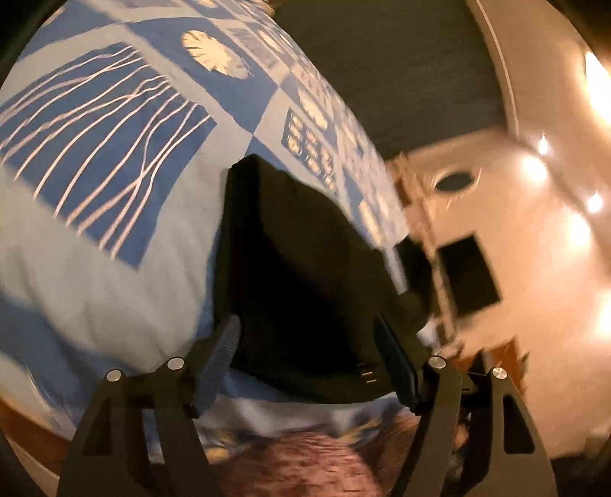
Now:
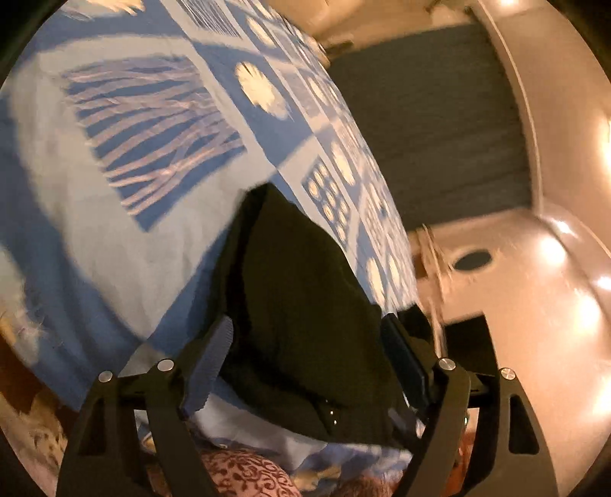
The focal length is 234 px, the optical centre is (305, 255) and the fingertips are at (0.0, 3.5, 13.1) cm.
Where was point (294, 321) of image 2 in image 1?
[313, 299]
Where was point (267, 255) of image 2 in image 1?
[270, 238]
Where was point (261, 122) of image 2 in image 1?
[223, 88]
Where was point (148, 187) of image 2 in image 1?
[121, 211]
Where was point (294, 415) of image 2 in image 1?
[331, 386]
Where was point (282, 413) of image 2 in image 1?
[319, 388]
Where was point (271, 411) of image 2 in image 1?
[307, 389]
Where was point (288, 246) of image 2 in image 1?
[288, 219]
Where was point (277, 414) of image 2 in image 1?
[315, 391]
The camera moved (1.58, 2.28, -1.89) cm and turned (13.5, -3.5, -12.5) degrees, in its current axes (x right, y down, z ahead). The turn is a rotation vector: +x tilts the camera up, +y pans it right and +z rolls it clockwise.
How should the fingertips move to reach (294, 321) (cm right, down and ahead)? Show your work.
Same point in image 1: (313, 299)
Lens distortion: small
Without the rotation = (313, 299) rotated by (-13.5, 3.5, 12.5) degrees = (312, 362)
Shift in y = 362 − 321 = 41 px
Pixels from centre = 362 − 255 = 107 px
Depth = (focal length × move down − pixels from centre × move ahead) ÷ shift = (234 × 2.28 − 107 × (-1.89)) ÷ 41 = (533.52 − (-202.23)) ÷ 41 = 735.75 ÷ 41 = 17.9 cm
Right of the camera = (x − centre x) × depth ÷ focal length = (294 − 305) × 17.9 ÷ 234 = -0.8 cm
Down from the camera = (y − centre y) × depth ÷ focal length = (321 − 255) × 17.9 ÷ 234 = 5.0 cm
From the fingertips = (right, down, depth) − fingertips = (-0.8, 5.0, 17.9) − (0.0, 3.5, 13.1) = (-0.8, 1.5, 4.8) cm
Between the fingers? no
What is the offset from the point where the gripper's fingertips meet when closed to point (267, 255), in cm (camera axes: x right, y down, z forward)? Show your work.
Same point in image 1: (270, 238)
Lens distortion: small
Without the rotation = (270, 238) rotated by (-13.5, 3.5, 12.5) degrees = (283, 287)
Shift in y = 287 − 255 = 32 px
Pixels from centre = 287 − 255 = 32 px
Depth = (focal length × move down − pixels from centre × move ahead) ÷ shift = (234 × 2.28 − 32 × (-1.89)) ÷ 32 = (533.52 − (-60.48)) ÷ 32 = 594 ÷ 32 = 18.6 cm
Right of the camera = (x − centre x) × depth ÷ focal length = (267 − 305) × 18.6 ÷ 234 = -3.0 cm
Down from the camera = (y − centre y) × depth ÷ focal length = (255 − 255) × 18.6 ÷ 234 = 0.0 cm
From the fingertips = (right, down, depth) − fingertips = (-3.0, 0.0, 18.6) − (0.0, 3.5, 13.1) = (-3.0, -3.5, 5.5) cm
Between the fingers? no
